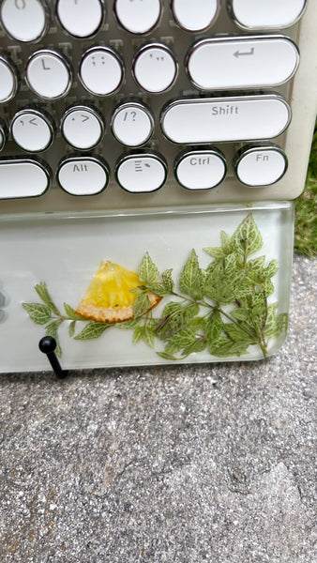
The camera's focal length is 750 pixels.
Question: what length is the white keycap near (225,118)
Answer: approx. 4.7 cm

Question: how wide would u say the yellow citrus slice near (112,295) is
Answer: approx. 3.1 cm

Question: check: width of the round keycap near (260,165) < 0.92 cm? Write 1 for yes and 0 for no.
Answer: 0

